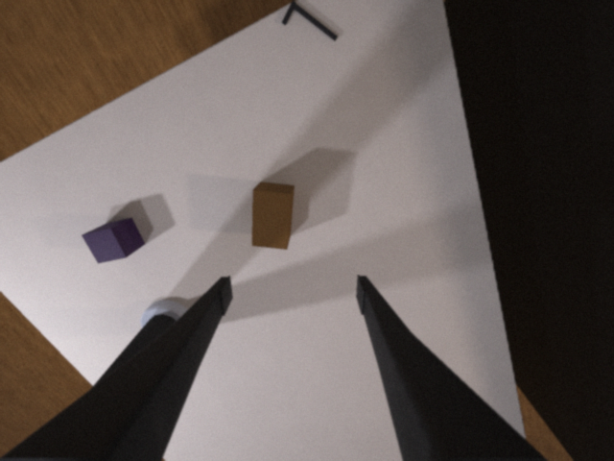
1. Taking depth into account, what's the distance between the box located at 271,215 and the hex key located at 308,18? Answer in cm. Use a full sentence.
The estimated distance from the hex key located at 308,18 to the box located at 271,215 is 23.7 cm.
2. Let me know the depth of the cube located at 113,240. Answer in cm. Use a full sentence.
The camera depth at the cube located at 113,240 is 38.5 cm.
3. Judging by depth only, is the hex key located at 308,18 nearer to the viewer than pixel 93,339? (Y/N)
Y
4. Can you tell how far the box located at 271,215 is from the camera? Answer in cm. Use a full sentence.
In camera coordinates, the box located at 271,215 has a depth of 35.9 cm.
